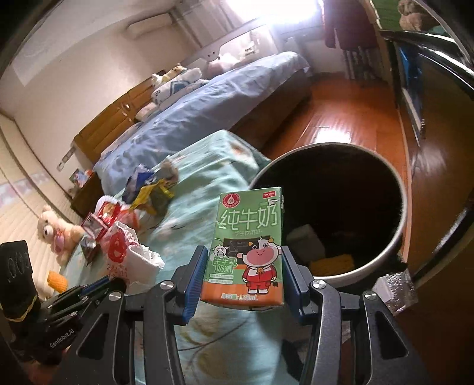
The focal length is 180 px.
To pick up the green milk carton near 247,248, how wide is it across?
4.5 cm
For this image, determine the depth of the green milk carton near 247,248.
10.7 cm
